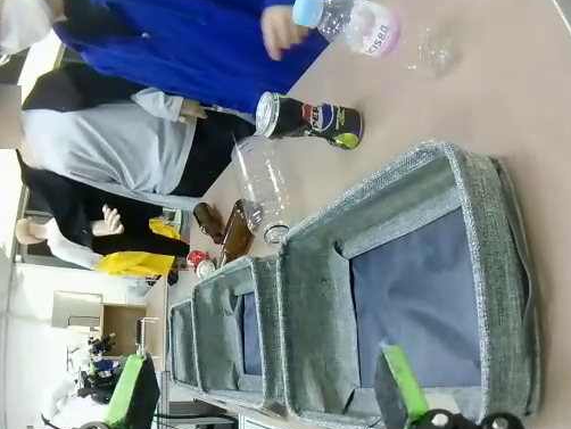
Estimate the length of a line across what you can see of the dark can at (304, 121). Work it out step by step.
Real span ≈ 13.9 cm
Edge pixels: (256, 112), (362, 133)
Span in the image = √((362 − 256)² + (133 − 112)²) = 108 px
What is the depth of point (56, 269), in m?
5.625
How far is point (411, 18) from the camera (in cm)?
42.0
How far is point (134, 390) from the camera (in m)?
0.118
